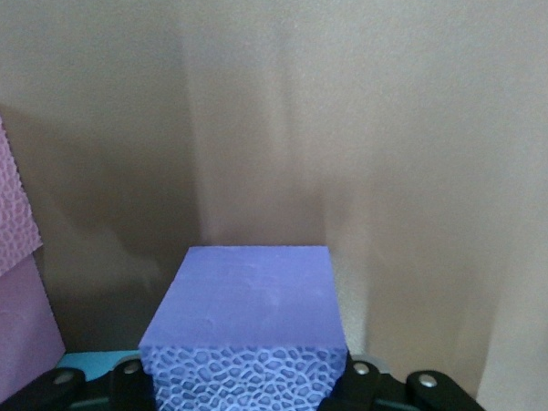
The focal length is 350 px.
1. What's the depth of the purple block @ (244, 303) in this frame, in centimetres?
11.5
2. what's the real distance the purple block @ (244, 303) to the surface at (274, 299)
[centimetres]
1.0
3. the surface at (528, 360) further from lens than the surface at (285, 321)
Yes.
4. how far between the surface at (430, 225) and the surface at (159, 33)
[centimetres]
12.9
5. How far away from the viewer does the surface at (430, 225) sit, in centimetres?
14.9
